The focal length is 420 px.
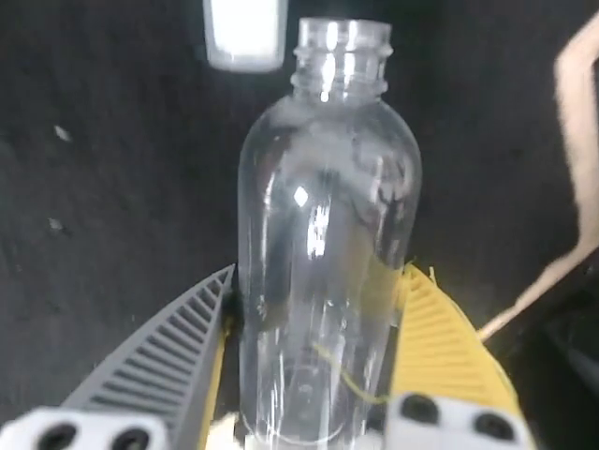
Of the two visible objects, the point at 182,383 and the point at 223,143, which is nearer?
the point at 182,383

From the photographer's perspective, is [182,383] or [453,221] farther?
[453,221]

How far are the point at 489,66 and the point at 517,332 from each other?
0.321ft

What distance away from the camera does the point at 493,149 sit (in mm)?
127

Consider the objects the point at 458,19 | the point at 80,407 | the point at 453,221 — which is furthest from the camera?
the point at 453,221

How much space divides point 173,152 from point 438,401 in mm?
94

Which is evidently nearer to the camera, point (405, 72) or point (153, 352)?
point (153, 352)

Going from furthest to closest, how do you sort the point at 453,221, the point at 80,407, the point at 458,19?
the point at 453,221, the point at 458,19, the point at 80,407

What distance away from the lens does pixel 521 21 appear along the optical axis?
112 millimetres

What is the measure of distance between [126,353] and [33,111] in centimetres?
7.6

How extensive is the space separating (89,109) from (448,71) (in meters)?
0.101

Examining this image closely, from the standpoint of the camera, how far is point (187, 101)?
12.0 centimetres

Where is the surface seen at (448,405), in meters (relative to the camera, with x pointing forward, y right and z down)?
(0.078, 0.029, 0.034)

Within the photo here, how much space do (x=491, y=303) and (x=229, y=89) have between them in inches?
4.56

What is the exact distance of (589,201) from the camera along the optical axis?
136 mm

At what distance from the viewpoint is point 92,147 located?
12.6 centimetres

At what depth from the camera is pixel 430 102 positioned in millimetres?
121

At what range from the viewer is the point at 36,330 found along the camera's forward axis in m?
0.151

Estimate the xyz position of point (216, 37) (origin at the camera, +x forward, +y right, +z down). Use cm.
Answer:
(11.3, -1.9, -4.8)

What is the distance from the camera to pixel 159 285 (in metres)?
0.146

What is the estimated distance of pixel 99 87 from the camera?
119mm

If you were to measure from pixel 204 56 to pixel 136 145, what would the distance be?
0.108 feet

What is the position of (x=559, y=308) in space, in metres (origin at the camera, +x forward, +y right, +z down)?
(0.154, 0.097, 0.032)
